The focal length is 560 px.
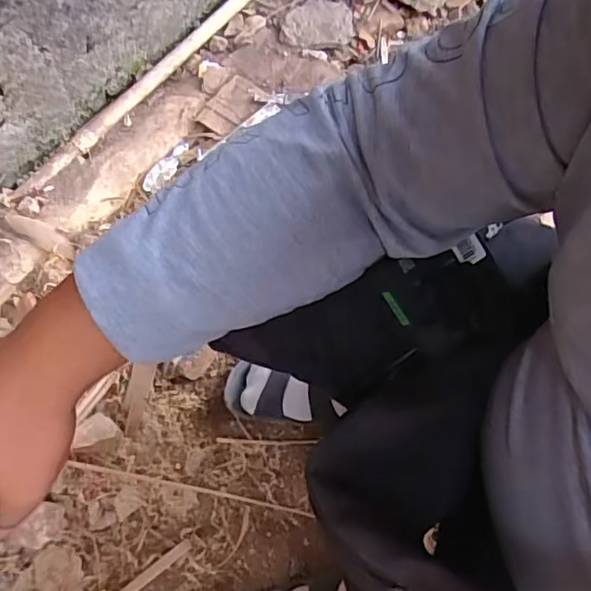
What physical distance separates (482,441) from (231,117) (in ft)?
2.307

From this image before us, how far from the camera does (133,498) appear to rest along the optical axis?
72.6 cm

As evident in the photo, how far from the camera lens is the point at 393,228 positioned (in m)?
0.330

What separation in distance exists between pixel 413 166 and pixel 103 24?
0.684 metres

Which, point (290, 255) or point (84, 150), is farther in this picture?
point (84, 150)

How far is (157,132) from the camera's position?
89.3 cm

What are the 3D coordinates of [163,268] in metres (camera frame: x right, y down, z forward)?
(-0.074, -0.015, 0.311)

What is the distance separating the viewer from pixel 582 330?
0.898 ft

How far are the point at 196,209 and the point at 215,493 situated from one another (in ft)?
1.707

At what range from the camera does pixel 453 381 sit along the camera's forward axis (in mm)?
367

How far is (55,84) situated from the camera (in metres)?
0.796

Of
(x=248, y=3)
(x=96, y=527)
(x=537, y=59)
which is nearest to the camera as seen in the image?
(x=537, y=59)

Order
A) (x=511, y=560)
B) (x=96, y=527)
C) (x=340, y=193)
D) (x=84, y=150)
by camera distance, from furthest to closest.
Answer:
(x=84, y=150) > (x=96, y=527) > (x=511, y=560) > (x=340, y=193)

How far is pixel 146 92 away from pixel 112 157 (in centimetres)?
12.7

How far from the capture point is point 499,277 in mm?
381

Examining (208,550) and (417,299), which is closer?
(417,299)

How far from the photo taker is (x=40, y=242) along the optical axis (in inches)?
32.63

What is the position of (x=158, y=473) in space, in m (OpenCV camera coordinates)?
(-0.177, 0.231, 0.736)

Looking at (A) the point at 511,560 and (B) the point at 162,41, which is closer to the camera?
(A) the point at 511,560

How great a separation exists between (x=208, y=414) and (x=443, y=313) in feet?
1.621

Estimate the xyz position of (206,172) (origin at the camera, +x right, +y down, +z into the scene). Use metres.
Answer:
(-0.052, -0.072, 0.322)

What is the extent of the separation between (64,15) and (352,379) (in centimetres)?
64.5

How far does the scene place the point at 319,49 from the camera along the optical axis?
965mm
